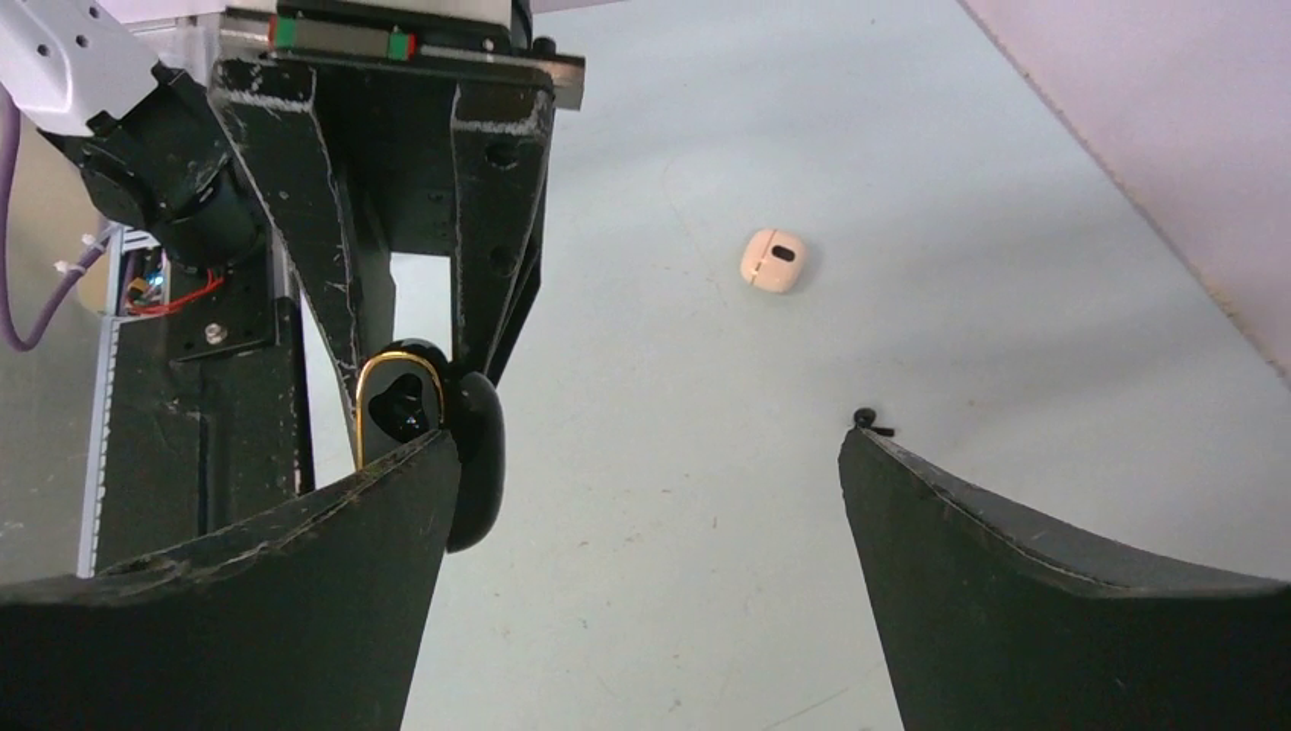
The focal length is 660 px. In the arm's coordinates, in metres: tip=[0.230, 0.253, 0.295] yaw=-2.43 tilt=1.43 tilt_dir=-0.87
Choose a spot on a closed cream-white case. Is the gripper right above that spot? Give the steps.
Closed cream-white case: at (774, 259)
Spot straight below the gripper: (619, 638)
Gap right in the picture ≈ 0.111 m
Gap up in the picture ≈ 0.266 m
Picture right, in the arm's axes = (cos(yaw), sin(yaw)) = (cos(-2.43), sin(-2.43)) = (-0.757, -0.653)
Picture up, in the arm's axes = (-sin(yaw), cos(yaw)) = (0.653, -0.757)
Move = gap right · picture right + gap up · picture up = 0.111 · (-0.757, -0.653) + 0.266 · (0.653, -0.757) = (0.090, -0.274) m
New position = tip + move = (0.230, 0.253) + (0.090, -0.274) = (0.320, -0.021) m
Distance to move = √(0.090² + (-0.274)²) = 0.288 m
Lined up (within 0.02 m)? 0.288 ≥ 0.02, so no
